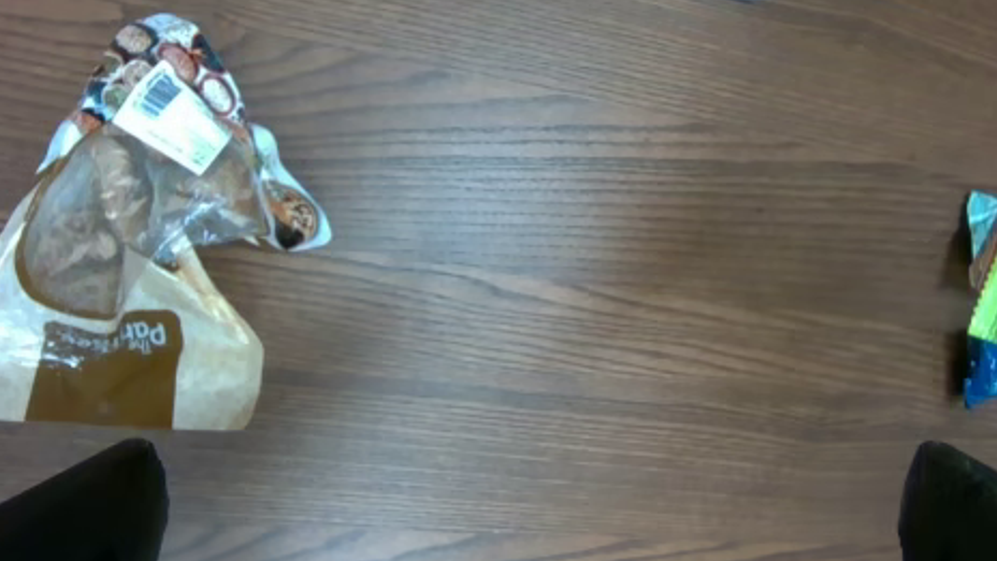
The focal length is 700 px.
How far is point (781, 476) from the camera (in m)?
0.489
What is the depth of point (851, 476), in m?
0.504
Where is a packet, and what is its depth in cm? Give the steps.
Pixel: (93, 332)
Endpoints: (26, 196), (258, 339)
Size in the image = √((258 - 26)² + (339 - 196)²) = 273 px
Real size ≈ 13.1 cm
Distance = focal length × real size / size in the image = 700 × 13.1 / 273 = 33.6 cm
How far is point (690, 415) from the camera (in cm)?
47.3
